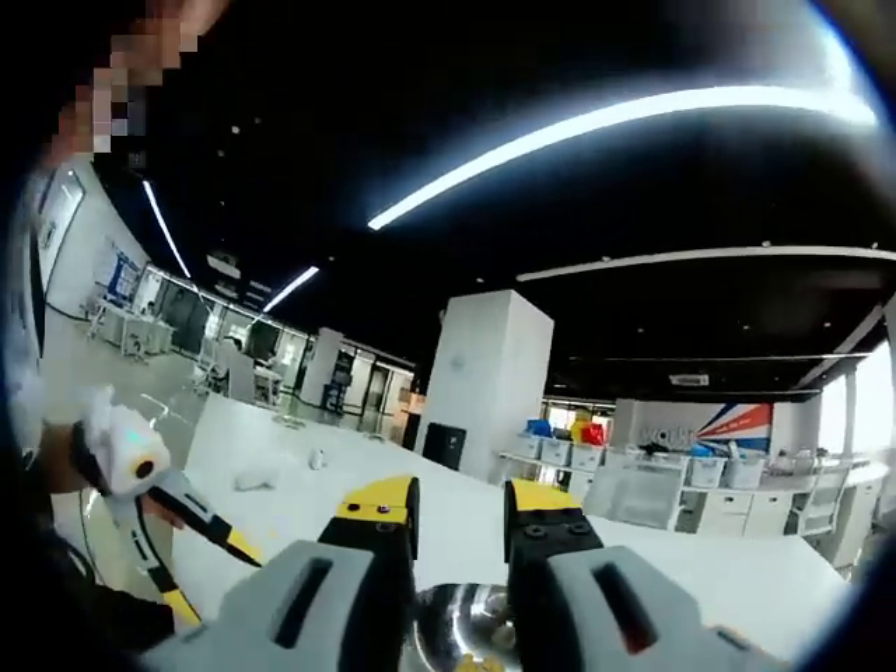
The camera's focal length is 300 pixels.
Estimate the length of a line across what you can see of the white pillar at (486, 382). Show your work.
Physical span ≈ 141.4 cm
Endpoints: (433, 370), (542, 395)
Span in pixels = √((542 - 433)² + (395 - 370)²) = 112 px
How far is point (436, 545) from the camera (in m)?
0.52
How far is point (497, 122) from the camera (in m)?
1.62
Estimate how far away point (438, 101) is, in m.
1.54
